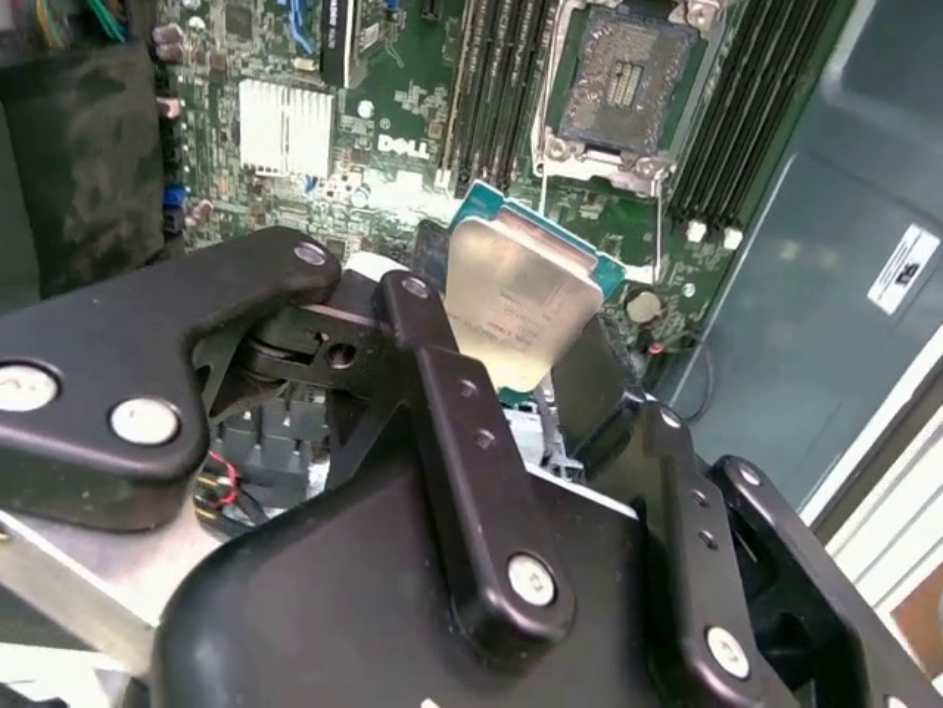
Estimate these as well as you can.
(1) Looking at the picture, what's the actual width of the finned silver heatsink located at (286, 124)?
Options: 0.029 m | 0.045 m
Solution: 0.045 m
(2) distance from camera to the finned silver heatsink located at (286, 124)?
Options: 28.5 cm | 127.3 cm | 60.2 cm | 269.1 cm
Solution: 28.5 cm
